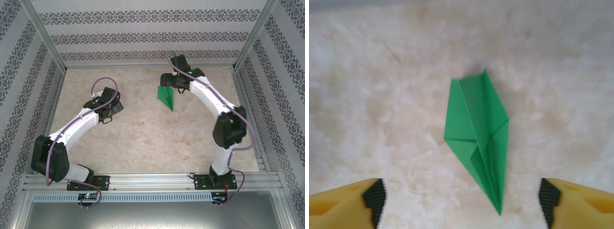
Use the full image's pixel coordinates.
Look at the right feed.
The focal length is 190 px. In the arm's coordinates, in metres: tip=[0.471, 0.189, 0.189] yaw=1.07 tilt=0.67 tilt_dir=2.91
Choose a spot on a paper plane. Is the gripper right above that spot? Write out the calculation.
Paper plane: pixel (478, 138)
Going straight down, the gripper lands at: (487, 165)
Gap right in the image ~ -0.011 m
Gap up in the image ~ 0.036 m
Image right, in the arm's axes = (cos(yaw), sin(yaw)) = (cos(1.07), sin(1.07)) = (0.480, 0.877)
Image up, in the arm's axes = (-sin(yaw), cos(yaw)) = (-0.877, 0.480)
Move = gap right * image right + gap up * image up = -0.011 * (0.480, 0.877) + 0.036 * (-0.877, 0.480) = (-0.037, 0.008) m
Goal = tip + move = (0.471, 0.189) + (-0.037, 0.008) = (0.434, 0.197) m
Distance to move = sqrt((-0.037)**2 + 0.008**2) = 0.038 m
Lined up (within 0.02 m)? 0.038 >= 0.02, so no
